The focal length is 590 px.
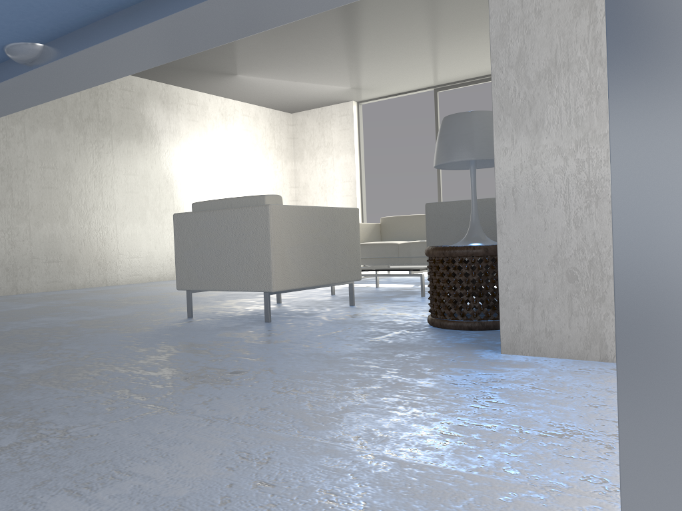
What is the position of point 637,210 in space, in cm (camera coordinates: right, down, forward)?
(26, -4, 53)

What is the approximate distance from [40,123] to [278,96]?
129 inches

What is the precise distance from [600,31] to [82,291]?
5.50 meters

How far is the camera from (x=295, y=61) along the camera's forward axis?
22.3 feet

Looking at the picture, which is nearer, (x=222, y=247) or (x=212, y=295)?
(x=222, y=247)

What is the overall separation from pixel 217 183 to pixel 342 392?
6996mm

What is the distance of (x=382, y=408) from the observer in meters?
1.37

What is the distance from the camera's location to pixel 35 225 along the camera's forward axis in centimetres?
612

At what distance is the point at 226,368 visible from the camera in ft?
6.21

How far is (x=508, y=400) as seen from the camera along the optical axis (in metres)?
1.39

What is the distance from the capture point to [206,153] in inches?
316

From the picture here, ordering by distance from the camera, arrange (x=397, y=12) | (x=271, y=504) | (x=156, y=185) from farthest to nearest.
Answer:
1. (x=156, y=185)
2. (x=397, y=12)
3. (x=271, y=504)

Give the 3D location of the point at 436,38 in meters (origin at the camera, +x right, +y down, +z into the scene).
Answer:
(1.01, -2.29, 6.24)

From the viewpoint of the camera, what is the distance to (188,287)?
130 inches

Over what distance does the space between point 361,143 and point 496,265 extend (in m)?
6.71

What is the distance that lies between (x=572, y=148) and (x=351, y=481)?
50.3 inches

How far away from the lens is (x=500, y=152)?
75.5 inches

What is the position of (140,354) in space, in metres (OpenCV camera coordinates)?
(-0.75, 0.37, 2.20)

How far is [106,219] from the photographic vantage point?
22.3ft

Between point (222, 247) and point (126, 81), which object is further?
point (126, 81)

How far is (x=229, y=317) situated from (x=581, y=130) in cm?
212

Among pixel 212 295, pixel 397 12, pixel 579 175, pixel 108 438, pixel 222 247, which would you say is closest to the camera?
pixel 108 438
